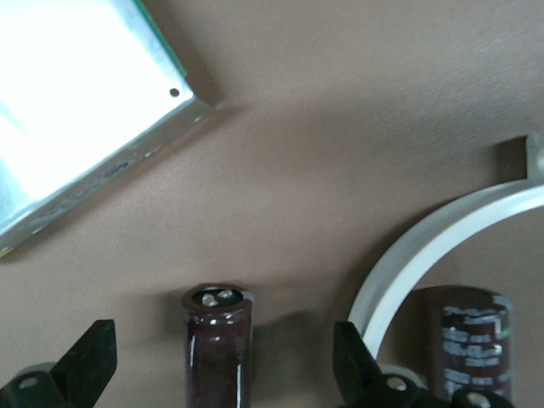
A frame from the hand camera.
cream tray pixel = not visible
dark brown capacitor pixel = (218, 360)
